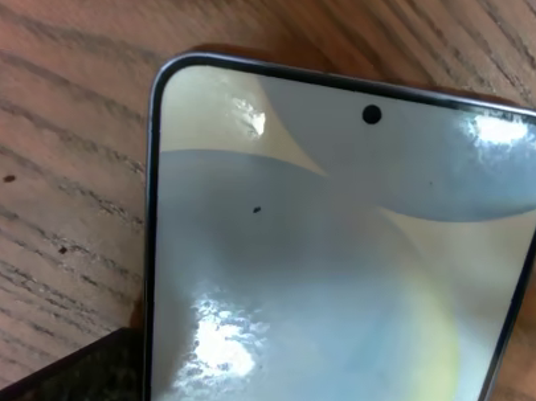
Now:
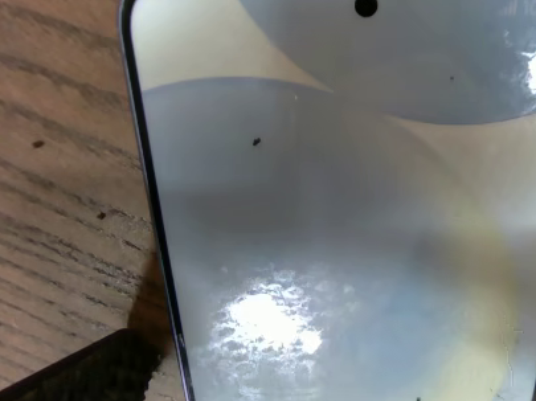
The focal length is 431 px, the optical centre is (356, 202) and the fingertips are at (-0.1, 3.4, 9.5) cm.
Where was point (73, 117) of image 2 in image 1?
[48, 157]
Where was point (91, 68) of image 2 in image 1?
[75, 117]
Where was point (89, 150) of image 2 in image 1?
[60, 189]
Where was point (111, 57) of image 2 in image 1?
[95, 110]
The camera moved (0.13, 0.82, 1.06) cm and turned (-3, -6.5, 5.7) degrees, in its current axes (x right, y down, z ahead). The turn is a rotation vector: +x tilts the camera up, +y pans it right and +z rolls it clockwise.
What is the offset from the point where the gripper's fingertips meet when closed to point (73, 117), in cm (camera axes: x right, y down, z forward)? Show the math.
Same point in image 1: (48, 157)
Lens distortion: small
Without the rotation = (48, 157) rotated by (3, 6.5, -5.7) degrees = (112, 165)
Shift in y = 165 - 117 = 48 px
Pixels from centre = 165 - 202 = -37 px
Depth = (focal length * move down - pixels from centre * move ahead) / shift = (431 * 0.82 - (-37) * 1.06) / 48 = (353.42 - (-39.22)) / 48 = 392.64 / 48 = 8.2 cm
Right of the camera = (x - centre x) * depth / focal length = (73 - 356) * 8.2 / 431 = -5.4 cm
Down from the camera = (y - centre y) * depth / focal length = (117 - 202) * 8.2 / 431 = -1.6 cm
Offset = (right, down, depth) - fingertips = (-5.4, -1.6, 8.2) - (-0.1, 3.4, 9.5) = (-5.3, -5.0, -1.3) cm
Is that point where the fingertips would close? no
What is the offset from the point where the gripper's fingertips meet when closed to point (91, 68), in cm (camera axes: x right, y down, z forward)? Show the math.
Same point in image 1: (75, 117)
Lens distortion: small
Without the rotation = (75, 117) rotated by (3, 6.5, -5.7) degrees = (130, 124)
Shift in y = 124 - 68 = 56 px
Pixels from centre = 124 - 202 = -78 px
Depth = (focal length * move down - pixels from centre * move ahead) / shift = (431 * 0.82 - (-78) * 1.06) / 56 = (353.42 - (-82.68)) / 56 = 436.1 / 56 = 7.8 cm
Right of the camera = (x - centre x) * depth / focal length = (91 - 356) * 7.8 / 431 = -4.8 cm
Down from the camera = (y - centre y) * depth / focal length = (68 - 202) * 7.8 / 431 = -2.4 cm
Offset = (right, down, depth) - fingertips = (-4.8, -2.4, 7.8) - (-0.1, 3.4, 9.5) = (-4.7, -5.8, -1.7) cm
Is that point where the fingertips would close? no
